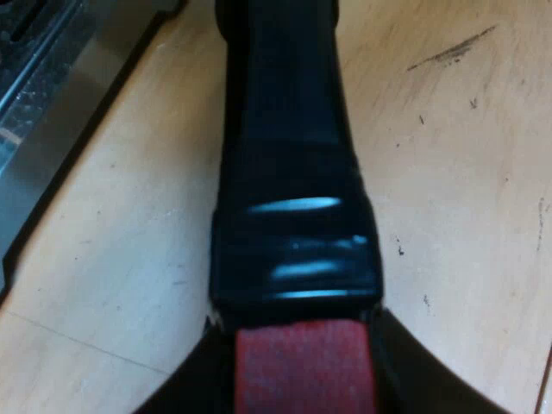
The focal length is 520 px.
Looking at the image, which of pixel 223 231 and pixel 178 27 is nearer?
pixel 223 231

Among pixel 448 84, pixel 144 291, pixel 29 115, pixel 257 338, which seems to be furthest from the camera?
pixel 448 84

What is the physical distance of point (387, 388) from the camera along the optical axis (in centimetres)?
8.1

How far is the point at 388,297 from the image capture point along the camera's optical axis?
0.834 feet

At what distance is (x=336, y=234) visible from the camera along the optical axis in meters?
0.08

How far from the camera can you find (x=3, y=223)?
0.23m

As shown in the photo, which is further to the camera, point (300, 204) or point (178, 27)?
point (178, 27)

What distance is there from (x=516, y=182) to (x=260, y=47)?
219 millimetres

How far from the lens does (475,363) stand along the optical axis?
24.4 centimetres

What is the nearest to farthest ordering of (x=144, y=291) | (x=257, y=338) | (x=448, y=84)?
(x=257, y=338) < (x=144, y=291) < (x=448, y=84)

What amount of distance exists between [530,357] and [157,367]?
0.17m

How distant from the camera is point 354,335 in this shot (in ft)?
0.26

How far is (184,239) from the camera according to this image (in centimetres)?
26.3

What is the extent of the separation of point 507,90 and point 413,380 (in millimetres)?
264

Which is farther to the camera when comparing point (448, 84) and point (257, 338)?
point (448, 84)

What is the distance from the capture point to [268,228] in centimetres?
8.1

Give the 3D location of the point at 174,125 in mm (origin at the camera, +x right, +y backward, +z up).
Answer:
(-59, -287, 52)

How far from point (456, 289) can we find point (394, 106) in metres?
0.11

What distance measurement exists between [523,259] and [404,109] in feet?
0.33

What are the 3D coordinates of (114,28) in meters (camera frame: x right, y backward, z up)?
(-0.082, -0.258, 0.094)

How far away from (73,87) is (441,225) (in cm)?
19.1

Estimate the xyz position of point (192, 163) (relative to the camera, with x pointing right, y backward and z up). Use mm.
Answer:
(-48, -278, 30)

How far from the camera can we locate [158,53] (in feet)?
1.00
